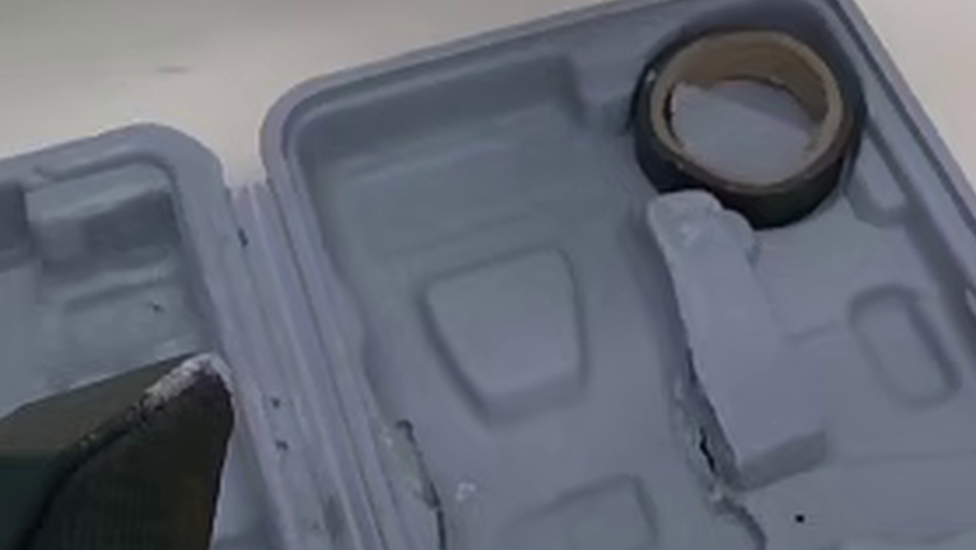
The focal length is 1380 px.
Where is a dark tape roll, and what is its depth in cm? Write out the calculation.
Location: (785, 61)
Opposite edges: (642, 80), (849, 156)
Size in pixels = √((849 − 642)² + (156 − 80)²) = 221 px
True size ≈ 4.2 cm
Depth = focal length × true size ÷ size in pixels = 1380 × 4.2 ÷ 221 = 26.2 cm
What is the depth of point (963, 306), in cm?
24.6
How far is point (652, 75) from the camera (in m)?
0.266
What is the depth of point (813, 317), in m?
0.246
